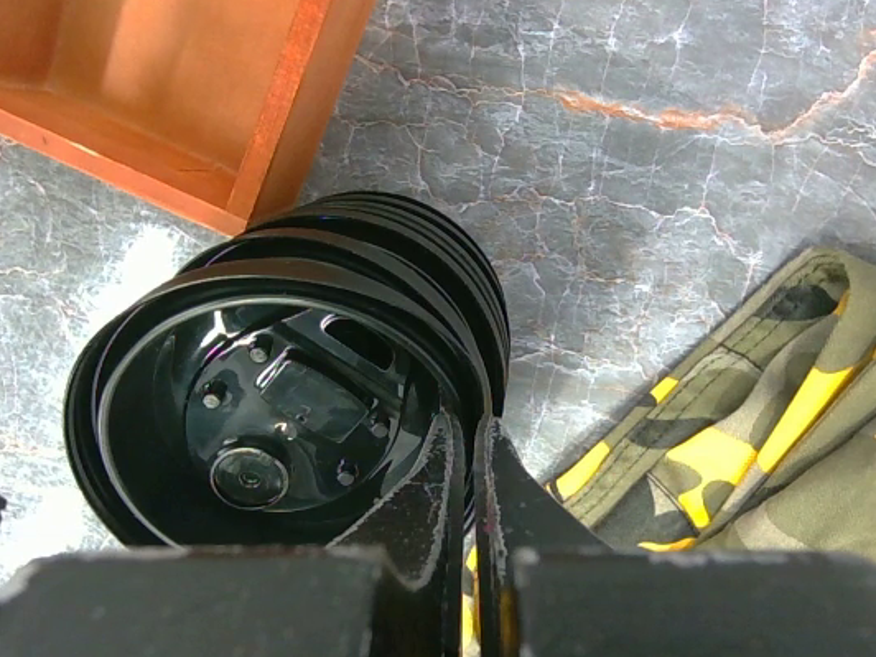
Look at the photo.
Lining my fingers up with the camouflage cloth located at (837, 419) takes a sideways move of 12.2 centimetres right.
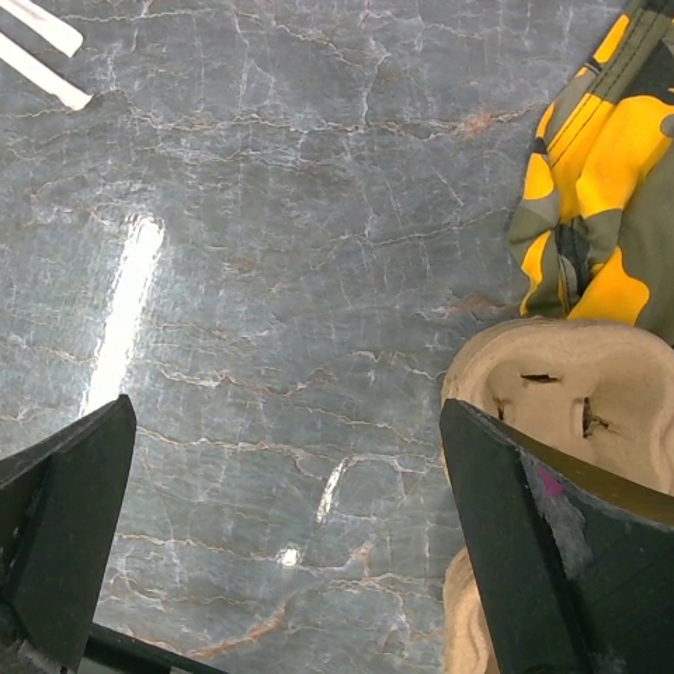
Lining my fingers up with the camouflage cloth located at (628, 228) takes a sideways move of 17.2 centimetres right.
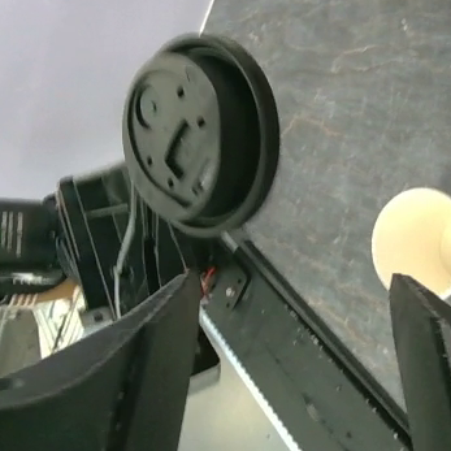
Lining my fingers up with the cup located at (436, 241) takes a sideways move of 12.6 centimetres right.
